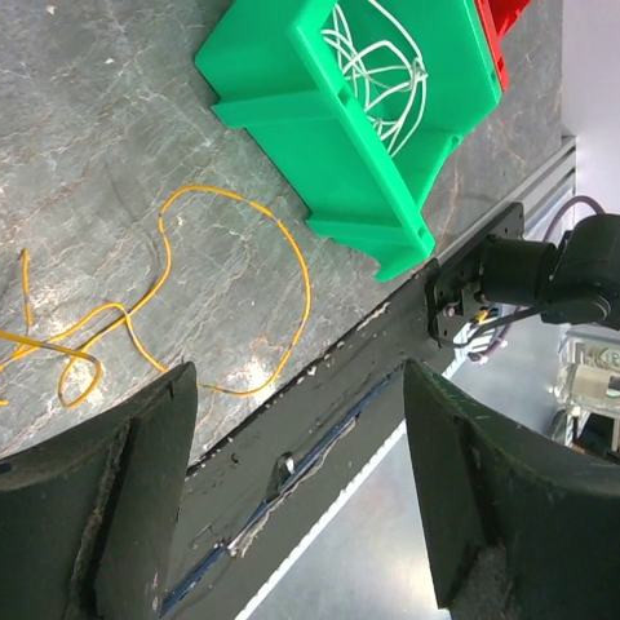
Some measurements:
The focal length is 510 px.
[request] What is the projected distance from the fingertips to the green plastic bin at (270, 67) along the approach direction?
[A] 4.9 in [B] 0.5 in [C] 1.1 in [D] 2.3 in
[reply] A
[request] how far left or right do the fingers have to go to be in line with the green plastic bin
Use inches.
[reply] 0.4 in left.
